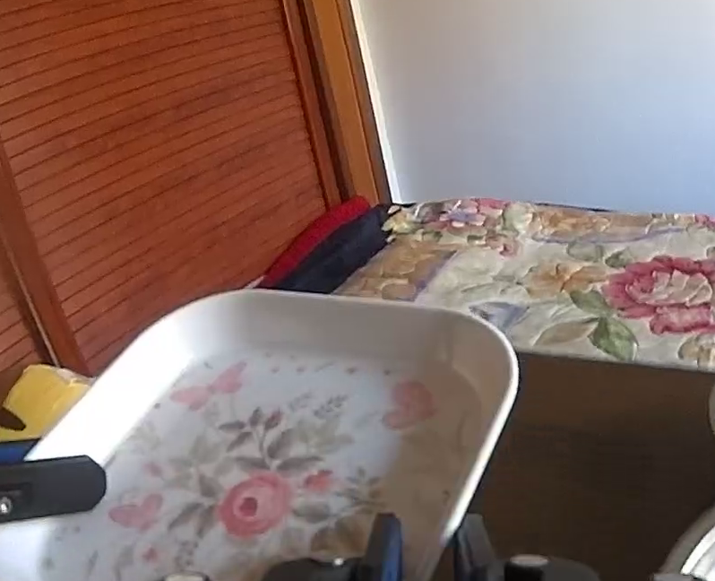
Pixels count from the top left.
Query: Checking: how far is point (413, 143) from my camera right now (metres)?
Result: 2.41 m
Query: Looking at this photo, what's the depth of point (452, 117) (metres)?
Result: 2.28 m
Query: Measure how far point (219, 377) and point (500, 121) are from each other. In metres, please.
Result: 2.13 m
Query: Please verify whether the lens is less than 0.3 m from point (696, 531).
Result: yes
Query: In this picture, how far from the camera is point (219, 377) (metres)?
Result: 0.21 m
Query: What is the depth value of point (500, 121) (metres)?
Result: 2.18 m
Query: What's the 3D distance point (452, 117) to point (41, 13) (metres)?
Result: 1.66 m
